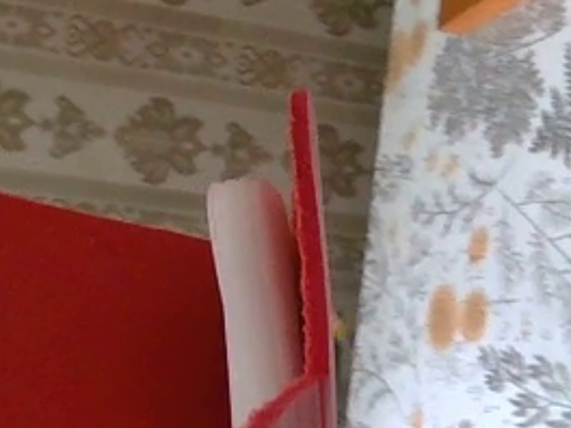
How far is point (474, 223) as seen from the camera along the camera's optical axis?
18.78 inches

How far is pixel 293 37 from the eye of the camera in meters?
0.72

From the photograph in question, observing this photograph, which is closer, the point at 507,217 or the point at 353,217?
the point at 507,217

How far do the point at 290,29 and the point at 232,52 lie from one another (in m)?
0.05

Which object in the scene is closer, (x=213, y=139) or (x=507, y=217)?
(x=507, y=217)

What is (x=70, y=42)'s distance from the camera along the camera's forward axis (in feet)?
2.21

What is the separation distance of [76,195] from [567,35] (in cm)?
40.0

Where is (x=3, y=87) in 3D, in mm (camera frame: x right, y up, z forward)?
(-215, 95, 661)

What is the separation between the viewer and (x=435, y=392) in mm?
495

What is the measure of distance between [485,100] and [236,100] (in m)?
0.27

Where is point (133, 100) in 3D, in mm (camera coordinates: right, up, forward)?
(-120, 88, 685)

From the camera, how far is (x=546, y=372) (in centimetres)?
38.6

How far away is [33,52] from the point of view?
66.7 centimetres

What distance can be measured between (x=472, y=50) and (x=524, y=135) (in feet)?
0.31

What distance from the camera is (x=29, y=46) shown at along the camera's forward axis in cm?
66.7

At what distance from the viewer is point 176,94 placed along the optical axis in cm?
69.4

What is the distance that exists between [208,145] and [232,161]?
0.02 m

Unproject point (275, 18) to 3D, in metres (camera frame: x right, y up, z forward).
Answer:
(-0.008, 0.157, 0.717)

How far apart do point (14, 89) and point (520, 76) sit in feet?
1.28

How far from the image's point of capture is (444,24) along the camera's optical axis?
51.3cm
